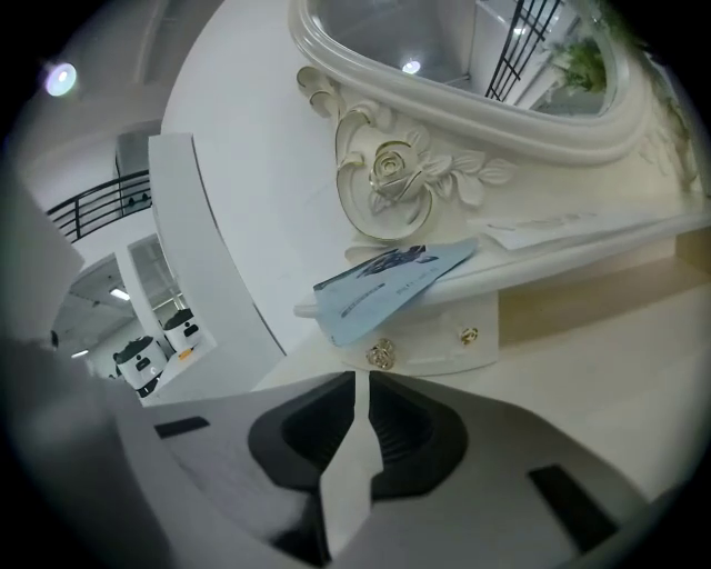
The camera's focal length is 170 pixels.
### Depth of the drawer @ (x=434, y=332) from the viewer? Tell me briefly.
The camera is 11.3 cm from the drawer @ (x=434, y=332).

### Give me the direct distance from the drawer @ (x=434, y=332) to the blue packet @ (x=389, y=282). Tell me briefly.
It comes to 5.1 cm.

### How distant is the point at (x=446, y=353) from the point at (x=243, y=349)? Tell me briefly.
I get 85.2 cm.

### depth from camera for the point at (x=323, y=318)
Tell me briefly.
Close to 11.0 cm.

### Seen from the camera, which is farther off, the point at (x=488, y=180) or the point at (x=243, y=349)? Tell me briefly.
The point at (x=243, y=349), by depth.

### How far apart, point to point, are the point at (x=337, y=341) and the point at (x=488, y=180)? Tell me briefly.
Around 21.2 cm.

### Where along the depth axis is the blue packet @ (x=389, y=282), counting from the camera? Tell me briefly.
Somewhere near 10.6 cm.

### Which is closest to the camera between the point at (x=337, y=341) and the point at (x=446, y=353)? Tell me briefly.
The nearer one is the point at (x=337, y=341).

